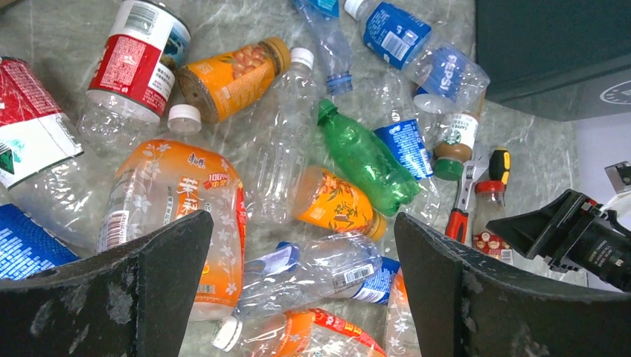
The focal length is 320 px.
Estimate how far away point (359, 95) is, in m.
0.445
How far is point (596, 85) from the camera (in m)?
0.438
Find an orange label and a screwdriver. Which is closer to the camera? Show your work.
Orange label: pixel (235, 74), depth ≈ 30.9 cm
Screwdriver: pixel (500, 156), depth ≈ 53.1 cm
Depths: 30.9 < 53.1
Answer: orange label
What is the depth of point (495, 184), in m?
0.516
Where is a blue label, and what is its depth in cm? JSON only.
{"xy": [395, 33], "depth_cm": 39.5}
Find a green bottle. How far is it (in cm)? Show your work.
Position in the image: (367, 161)
Endpoints: (319, 108), (404, 203)
Size in pixels = √((404 - 319)² + (203 - 108)²) = 127 px
True size ≈ 15.1 cm
Depth = focal length · true size / size in pixels = 320 · 15.1 / 127 = 38.0 cm
